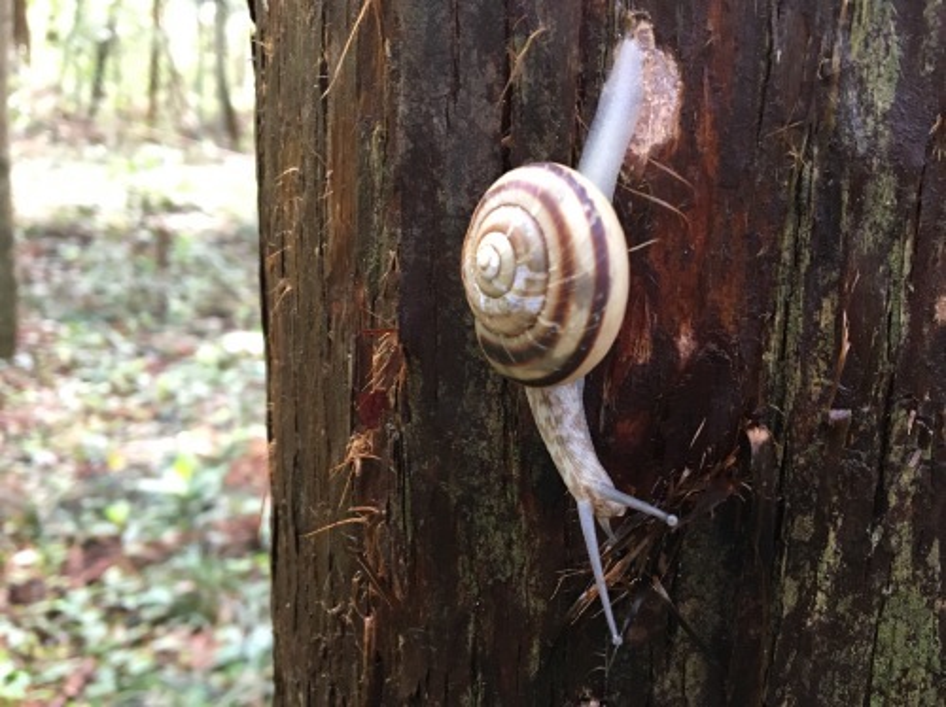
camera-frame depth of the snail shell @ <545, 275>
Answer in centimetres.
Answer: The camera is 20.0 centimetres from the snail shell @ <545, 275>.
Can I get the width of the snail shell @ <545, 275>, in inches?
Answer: Looks like 1.2 inches.
